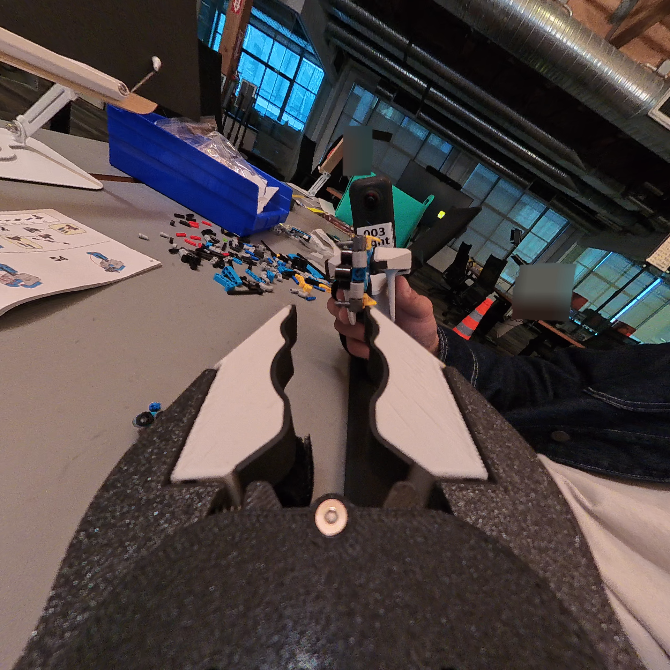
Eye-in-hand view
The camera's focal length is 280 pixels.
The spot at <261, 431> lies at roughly 0.07m from the camera.
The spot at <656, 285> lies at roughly 4.72m from the camera.
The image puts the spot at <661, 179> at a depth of 3.65m.
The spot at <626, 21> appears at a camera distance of 2.59m.
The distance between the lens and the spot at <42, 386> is 0.17m.
